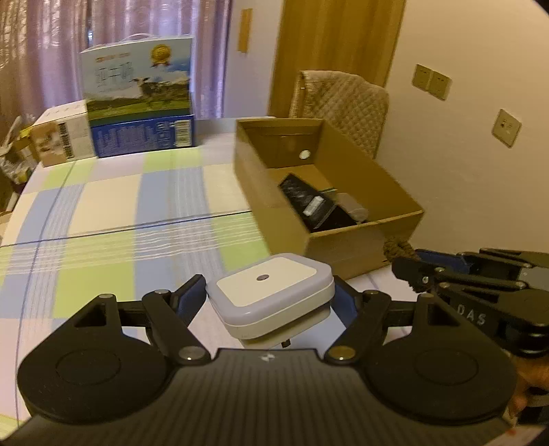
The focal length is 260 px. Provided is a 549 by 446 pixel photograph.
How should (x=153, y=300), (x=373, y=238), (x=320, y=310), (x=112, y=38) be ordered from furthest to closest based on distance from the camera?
1. (x=112, y=38)
2. (x=373, y=238)
3. (x=320, y=310)
4. (x=153, y=300)

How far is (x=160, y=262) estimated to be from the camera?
380mm

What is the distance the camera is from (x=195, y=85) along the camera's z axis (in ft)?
4.544

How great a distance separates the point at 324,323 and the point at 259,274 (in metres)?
0.250

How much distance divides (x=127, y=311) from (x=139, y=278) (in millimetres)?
307

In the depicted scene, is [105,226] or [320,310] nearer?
[320,310]

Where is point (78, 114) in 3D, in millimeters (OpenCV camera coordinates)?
(-475, -260, 473)

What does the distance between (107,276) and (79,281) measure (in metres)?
0.055

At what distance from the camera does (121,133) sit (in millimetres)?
545

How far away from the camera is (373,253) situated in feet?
1.190

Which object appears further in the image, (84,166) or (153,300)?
(84,166)

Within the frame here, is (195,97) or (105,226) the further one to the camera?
(195,97)

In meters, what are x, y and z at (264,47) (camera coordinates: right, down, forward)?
(-0.013, -0.618, 0.787)

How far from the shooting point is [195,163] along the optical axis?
589 millimetres

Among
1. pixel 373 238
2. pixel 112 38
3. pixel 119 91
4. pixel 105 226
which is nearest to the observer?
pixel 373 238

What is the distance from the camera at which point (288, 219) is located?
320 mm

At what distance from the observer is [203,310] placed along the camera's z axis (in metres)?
0.331

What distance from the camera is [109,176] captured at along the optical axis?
0.516 meters

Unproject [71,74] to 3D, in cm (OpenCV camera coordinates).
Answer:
(-119.3, -86.6, 102.4)

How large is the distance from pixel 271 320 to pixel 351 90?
93.4cm

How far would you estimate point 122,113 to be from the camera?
0.516 meters

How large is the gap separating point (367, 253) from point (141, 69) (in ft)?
1.946

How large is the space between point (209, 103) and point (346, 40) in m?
1.017
